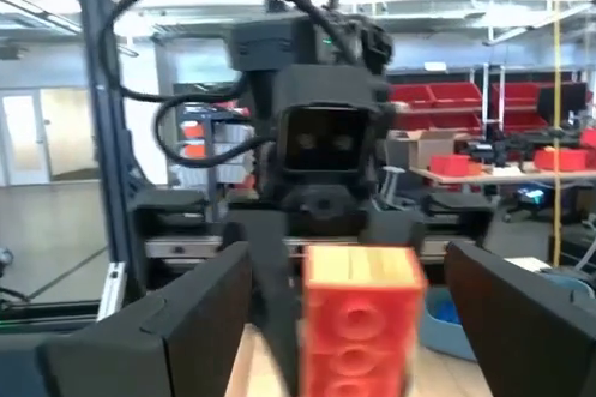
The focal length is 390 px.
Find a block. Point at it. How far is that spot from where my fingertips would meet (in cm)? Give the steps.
Where the fingertips would meet: pixel (349, 255), depth ≈ 10.9 cm
Block: pixel (360, 311), depth ≈ 10.5 cm
Ahead = object depth − fingertip depth = 10.5 − 10.9 = -0.4 cm
Right of the fingertips ≈ 0.3 cm
Down from the fingertips ≈ 1.5 cm
Straight-line distance = √(ahead² + right² + down²) = √((-0.4)² + 0.3² + 1.5²) = 1.6 cm
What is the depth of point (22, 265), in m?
3.11
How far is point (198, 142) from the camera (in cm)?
271.3
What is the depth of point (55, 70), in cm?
436.3
